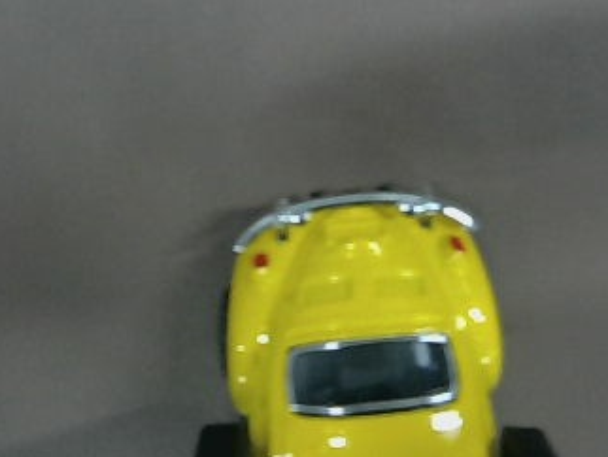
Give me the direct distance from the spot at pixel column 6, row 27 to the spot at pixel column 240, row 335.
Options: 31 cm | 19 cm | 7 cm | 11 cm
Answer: 7 cm
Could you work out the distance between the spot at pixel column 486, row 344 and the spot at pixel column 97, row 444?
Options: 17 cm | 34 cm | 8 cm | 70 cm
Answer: 8 cm
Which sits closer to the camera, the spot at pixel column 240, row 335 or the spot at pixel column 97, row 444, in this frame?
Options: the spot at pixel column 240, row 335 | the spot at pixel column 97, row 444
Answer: the spot at pixel column 240, row 335
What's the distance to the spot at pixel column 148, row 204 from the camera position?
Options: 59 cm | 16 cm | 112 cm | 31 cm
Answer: 16 cm
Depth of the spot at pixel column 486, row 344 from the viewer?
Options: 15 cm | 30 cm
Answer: 15 cm
